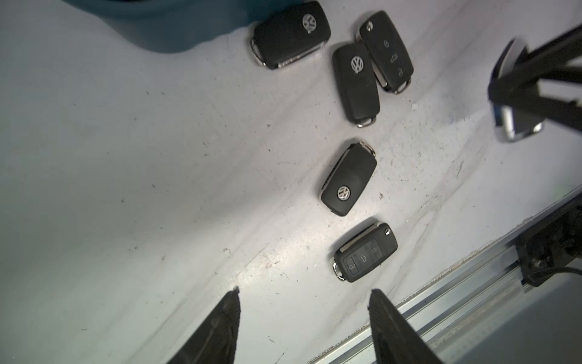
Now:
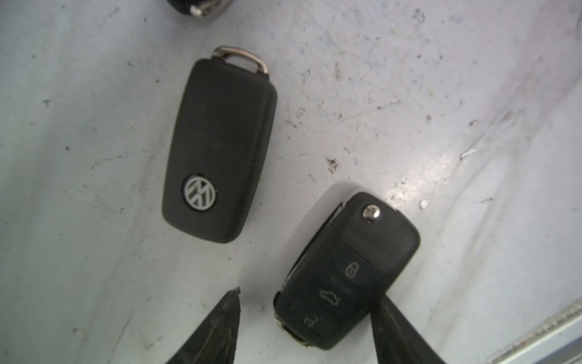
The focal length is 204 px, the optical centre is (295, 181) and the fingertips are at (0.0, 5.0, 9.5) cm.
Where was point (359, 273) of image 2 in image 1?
[377, 251]
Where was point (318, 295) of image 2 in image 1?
[359, 256]
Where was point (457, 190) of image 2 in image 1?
[418, 218]
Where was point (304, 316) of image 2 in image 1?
[349, 263]
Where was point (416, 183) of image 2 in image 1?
[406, 212]
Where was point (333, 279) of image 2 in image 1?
[367, 251]
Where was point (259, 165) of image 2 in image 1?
[363, 188]
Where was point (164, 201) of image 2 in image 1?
[325, 191]
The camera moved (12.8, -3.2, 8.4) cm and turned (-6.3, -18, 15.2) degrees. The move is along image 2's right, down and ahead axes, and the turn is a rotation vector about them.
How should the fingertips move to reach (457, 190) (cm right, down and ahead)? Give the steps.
In image 1: (418, 218)
Lens distortion: small
Corrected for the turn = (418, 218) rotated by (6.3, 18, -15.2) degrees = (533, 149)
Shift in x = 533 - 457 = 76 px
Pixels from centre = 533 - 295 = 238 px
Depth = (focal length * move right - pixels from centre * move ahead) / shift = (204 * 12.8 - 238 * 8.4) / 76 = (2611.2 - 1999.2) / 76 = 612 / 76 = 8.1 cm
Right of the camera = (x - centre x) * depth / focal length = (457 - 295) * 8.1 / 204 = 6.4 cm
Down from the camera = (y - centre y) * depth / focal length = (190 - 181) * 8.1 / 204 = 0.4 cm
Offset = (right, down, depth) - fingertips = (6.4, 0.4, 8.1) - (0.0, 5.0, 9.5) = (6.4, -4.6, -1.4) cm
Is that point where the fingertips would close? no
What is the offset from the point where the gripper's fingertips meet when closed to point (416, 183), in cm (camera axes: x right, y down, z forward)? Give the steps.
In image 1: (406, 212)
Lens distortion: small
Corrected for the turn = (406, 212) rotated by (6.3, 18, -15.2) degrees = (512, 146)
Shift in x = 512 - 416 = 96 px
Pixels from centre = 512 - 295 = 217 px
Depth = (focal length * move right - pixels from centre * move ahead) / shift = (204 * 12.8 - 217 * 8.4) / 96 = (2611.2 - 1822.8) / 96 = 788.4 / 96 = 8.2 cm
Right of the camera = (x - centre x) * depth / focal length = (416 - 295) * 8.2 / 204 = 4.9 cm
Down from the camera = (y - centre y) * depth / focal length = (183 - 181) * 8.2 / 204 = 0.1 cm
Offset = (right, down, depth) - fingertips = (4.9, 0.1, 8.2) - (0.0, 5.0, 9.5) = (4.9, -4.9, -1.3) cm
Is that point where the fingertips would close? no
